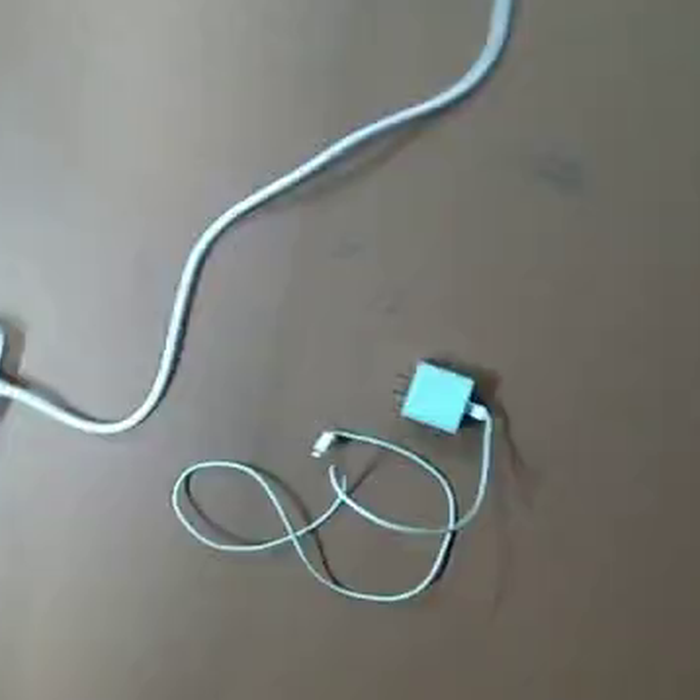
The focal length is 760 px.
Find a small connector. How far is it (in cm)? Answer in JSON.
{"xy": [440, 403], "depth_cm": 55.8}
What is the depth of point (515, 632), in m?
0.62
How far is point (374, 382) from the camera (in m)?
0.58
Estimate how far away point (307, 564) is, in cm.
61.7
